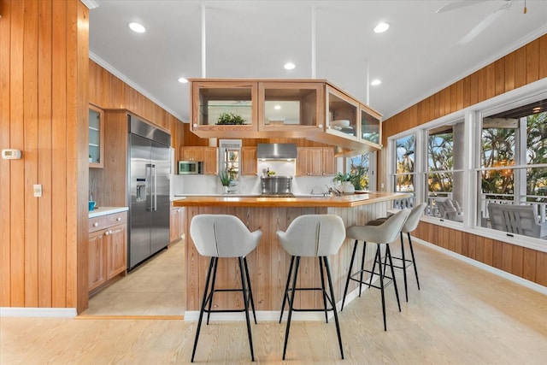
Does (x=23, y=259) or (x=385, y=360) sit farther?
(x=23, y=259)

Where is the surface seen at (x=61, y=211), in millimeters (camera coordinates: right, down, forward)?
(-1866, 255, 2340)

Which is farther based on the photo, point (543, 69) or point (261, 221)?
point (543, 69)

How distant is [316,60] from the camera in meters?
3.54

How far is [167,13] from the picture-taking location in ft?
8.41

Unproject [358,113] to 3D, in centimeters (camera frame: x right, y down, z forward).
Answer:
(97, -79, 303)

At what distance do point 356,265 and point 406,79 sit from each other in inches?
123

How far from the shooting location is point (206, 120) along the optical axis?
2.53 meters

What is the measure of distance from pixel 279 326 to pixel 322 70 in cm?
336

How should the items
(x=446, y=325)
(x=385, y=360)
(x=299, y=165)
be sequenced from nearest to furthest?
(x=385, y=360) → (x=446, y=325) → (x=299, y=165)

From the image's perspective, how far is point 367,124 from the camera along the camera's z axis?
10.9 ft

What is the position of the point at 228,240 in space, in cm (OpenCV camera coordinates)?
(-31, 41, 186)

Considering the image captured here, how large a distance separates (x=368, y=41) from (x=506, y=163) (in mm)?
2409

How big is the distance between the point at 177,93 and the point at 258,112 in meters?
3.02

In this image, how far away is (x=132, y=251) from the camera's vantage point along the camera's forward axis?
3477 mm

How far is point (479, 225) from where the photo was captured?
3.87 metres

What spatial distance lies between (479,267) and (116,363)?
14.2 feet

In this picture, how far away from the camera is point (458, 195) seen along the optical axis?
431 cm

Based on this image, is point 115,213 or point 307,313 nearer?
point 307,313

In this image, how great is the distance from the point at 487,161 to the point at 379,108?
258cm

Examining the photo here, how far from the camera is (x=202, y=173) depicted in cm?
639

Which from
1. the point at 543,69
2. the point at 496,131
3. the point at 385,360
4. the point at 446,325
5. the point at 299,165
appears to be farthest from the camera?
the point at 299,165

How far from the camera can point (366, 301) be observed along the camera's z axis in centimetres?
270
